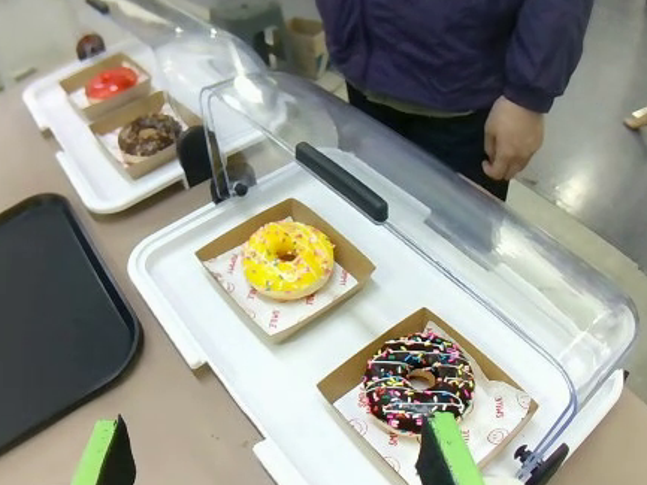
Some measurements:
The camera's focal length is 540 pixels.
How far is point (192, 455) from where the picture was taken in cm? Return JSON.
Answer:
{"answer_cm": 43.4}
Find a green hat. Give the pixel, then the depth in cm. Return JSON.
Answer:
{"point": null, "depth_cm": null}
